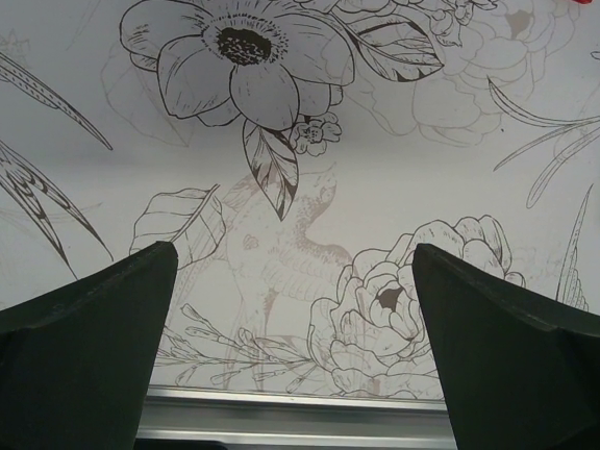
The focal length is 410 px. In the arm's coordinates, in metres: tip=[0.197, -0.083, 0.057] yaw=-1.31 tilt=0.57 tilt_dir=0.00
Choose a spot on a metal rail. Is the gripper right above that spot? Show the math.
Metal rail: pixel (298, 420)
Where the gripper would land: (267, 201)
Error right in the picture ~ 0.016 m
Error up in the picture ~ -0.148 m
Picture right, in the arm's axes = (cos(yaw), sin(yaw)) = (cos(-1.31), sin(-1.31)) = (0.258, -0.966)
Picture up, in the arm's axes = (-sin(yaw), cos(yaw)) = (0.966, 0.258)
Move = error right * picture right + error up * picture up = 0.016 * (0.258, -0.966) + (-0.148) * (0.966, 0.258) = (-0.139, -0.054) m
Goal = tip + move = (0.197, -0.083) + (-0.139, -0.054) = (0.058, -0.137) m
Distance to move = sqrt((-0.139)**2 + (-0.054)**2) = 0.149 m
Lined up (within 0.02 m)? 0.149 >= 0.02, so no
